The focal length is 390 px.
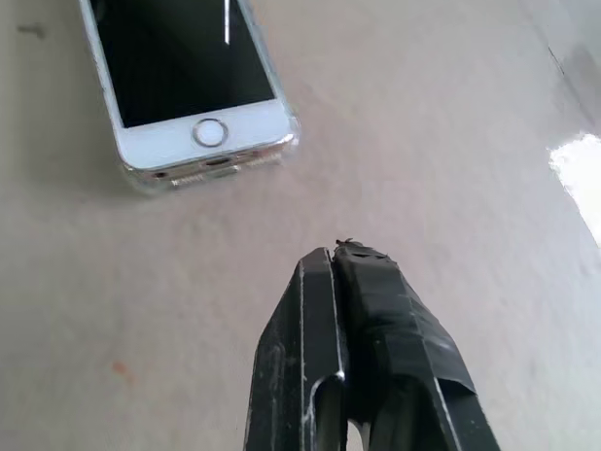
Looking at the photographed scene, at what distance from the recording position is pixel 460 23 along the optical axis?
17.9 centimetres

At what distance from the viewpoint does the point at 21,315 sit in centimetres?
10.8

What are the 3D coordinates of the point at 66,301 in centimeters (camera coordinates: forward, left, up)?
(11.1, 6.9, -2.3)

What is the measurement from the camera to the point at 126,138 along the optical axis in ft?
0.379

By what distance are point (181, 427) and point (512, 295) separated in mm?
128

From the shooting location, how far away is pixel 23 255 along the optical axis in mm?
112

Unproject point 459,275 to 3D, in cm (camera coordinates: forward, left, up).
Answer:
(14.8, -6.1, -1.9)

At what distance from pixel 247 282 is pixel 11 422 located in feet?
0.244

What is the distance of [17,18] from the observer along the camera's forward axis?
12.9cm

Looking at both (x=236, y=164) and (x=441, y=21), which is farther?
(x=441, y=21)

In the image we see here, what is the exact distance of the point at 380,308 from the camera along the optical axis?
6.6 cm

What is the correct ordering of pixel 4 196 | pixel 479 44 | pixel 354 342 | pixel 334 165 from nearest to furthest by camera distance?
pixel 354 342, pixel 4 196, pixel 334 165, pixel 479 44

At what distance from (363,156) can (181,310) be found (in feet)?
0.282

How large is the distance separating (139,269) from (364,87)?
10.9 centimetres

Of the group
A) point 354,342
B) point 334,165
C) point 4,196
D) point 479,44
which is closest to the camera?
point 354,342

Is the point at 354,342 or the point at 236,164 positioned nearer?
the point at 354,342

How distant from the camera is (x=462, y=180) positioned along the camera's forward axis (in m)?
0.155

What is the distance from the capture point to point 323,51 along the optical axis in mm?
155

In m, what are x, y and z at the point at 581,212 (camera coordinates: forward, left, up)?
(0.166, -0.122, 0.006)

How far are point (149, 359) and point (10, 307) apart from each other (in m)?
0.042

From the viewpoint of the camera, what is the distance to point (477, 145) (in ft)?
0.529

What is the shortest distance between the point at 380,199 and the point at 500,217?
52 mm

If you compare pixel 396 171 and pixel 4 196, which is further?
pixel 396 171
